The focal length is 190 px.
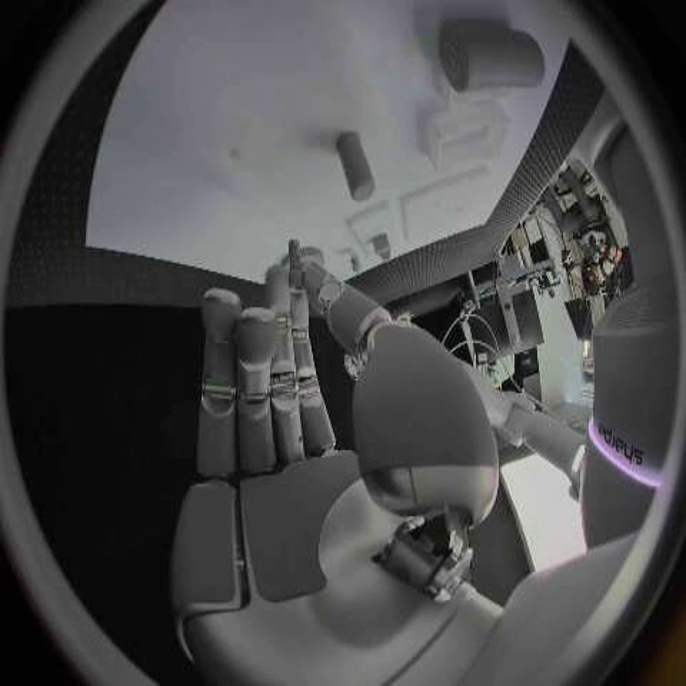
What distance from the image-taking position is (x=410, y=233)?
270 millimetres

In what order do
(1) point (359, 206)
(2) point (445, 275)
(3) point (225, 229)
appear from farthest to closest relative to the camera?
(2) point (445, 275)
(1) point (359, 206)
(3) point (225, 229)

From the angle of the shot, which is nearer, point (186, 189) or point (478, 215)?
point (186, 189)

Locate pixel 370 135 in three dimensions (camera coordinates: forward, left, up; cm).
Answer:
(10.9, -2.4, 12.3)

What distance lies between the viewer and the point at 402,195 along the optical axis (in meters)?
0.184

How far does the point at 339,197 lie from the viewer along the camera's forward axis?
0.167 metres

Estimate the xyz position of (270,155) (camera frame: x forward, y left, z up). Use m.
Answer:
(0.100, 0.045, 0.100)

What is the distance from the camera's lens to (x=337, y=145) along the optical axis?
0.106 meters

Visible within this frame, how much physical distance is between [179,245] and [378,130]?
0.630 ft

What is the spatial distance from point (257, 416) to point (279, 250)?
0.599 feet

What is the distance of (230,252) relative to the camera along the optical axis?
187 millimetres

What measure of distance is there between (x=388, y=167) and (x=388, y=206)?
0.056 meters

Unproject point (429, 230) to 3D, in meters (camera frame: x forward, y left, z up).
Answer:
(0.274, -0.149, 0.147)

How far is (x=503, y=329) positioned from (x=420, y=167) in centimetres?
133.1

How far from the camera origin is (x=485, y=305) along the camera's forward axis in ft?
3.521

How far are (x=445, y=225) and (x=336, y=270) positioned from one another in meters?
0.198

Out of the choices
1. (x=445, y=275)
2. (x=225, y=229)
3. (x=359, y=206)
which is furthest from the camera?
(x=445, y=275)

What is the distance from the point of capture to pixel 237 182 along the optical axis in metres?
0.110

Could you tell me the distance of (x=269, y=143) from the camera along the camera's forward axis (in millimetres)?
92

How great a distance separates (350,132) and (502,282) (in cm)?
134.9

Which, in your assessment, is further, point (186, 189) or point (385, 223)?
point (385, 223)

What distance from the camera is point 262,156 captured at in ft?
0.323

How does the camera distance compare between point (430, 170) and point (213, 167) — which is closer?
point (213, 167)
